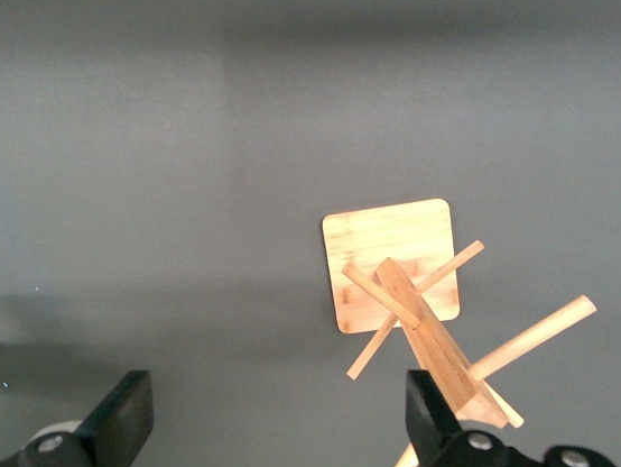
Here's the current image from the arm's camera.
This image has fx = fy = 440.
depth of the spot at (21, 42)
[inches]

21.1 in

Depth of the spot at (42, 147) from the viewer, in inches?

21.9 in

The spot at (2, 392) nearer to the lens than the spot at (348, 7)?

no

Calculate the distance from the spot at (2, 392) to the spot at (348, 7). [inches]

27.9 in

Looking at this photo, what's the depth of the spot at (341, 317), in inches?

22.6 in

